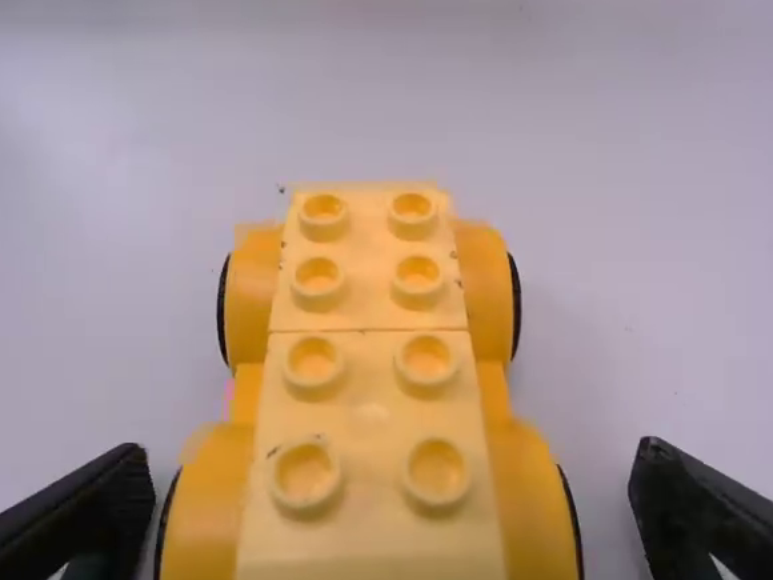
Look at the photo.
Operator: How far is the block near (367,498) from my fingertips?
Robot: 3.0 centimeters
